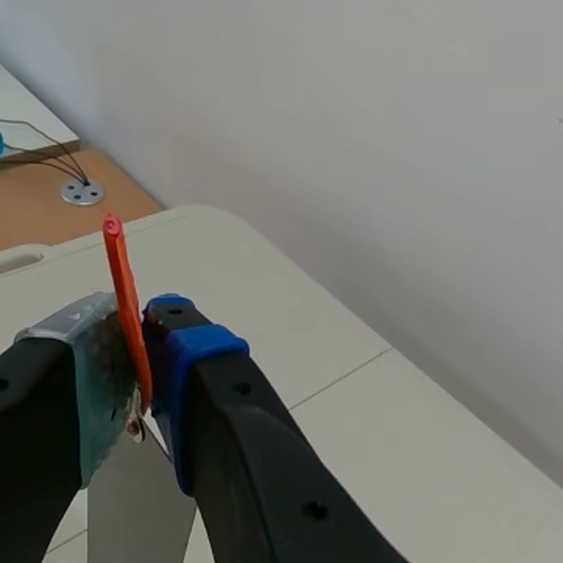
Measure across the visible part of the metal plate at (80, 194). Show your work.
True size: about 7.4 cm
Opposite edges: (60, 192), (103, 192)
Size in pixels = 103 - 60 = 43 px
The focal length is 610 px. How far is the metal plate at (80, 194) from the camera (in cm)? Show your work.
Distance from the camera = focal length * true size / size in pixels = 610 * 7.4 / 43 = 105.0 cm
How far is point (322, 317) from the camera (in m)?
0.592
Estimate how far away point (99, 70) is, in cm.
105.8
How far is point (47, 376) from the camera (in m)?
0.094
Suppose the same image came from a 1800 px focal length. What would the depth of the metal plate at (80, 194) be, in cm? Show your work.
Distance from the camera = focal length * true size / size in pixels = 1800 * 7.4 / 43 = 309.8 cm
